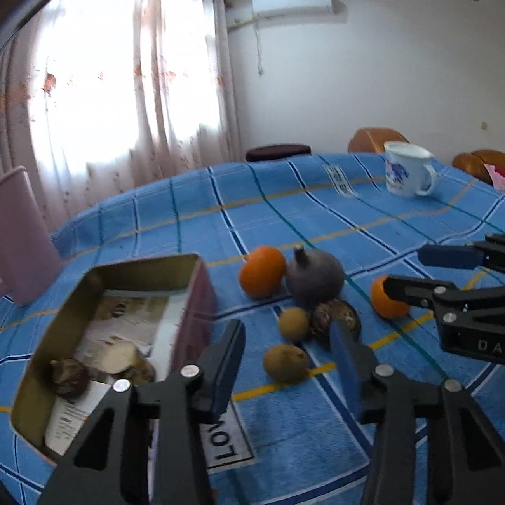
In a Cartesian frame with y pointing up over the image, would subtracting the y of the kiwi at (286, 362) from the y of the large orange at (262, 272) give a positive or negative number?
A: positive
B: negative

A: positive

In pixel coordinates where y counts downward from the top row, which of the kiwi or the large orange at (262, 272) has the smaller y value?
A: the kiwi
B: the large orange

B: the large orange

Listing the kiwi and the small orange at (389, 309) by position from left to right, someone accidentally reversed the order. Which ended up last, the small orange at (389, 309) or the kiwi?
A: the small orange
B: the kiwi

B: the kiwi

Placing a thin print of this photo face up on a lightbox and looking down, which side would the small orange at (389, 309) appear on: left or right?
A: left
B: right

B: right

